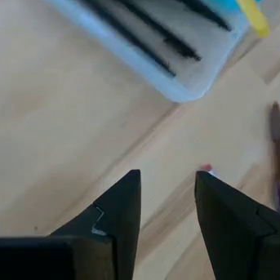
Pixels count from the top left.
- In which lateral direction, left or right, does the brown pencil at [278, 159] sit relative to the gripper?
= right
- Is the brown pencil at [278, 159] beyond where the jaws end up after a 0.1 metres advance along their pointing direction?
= yes
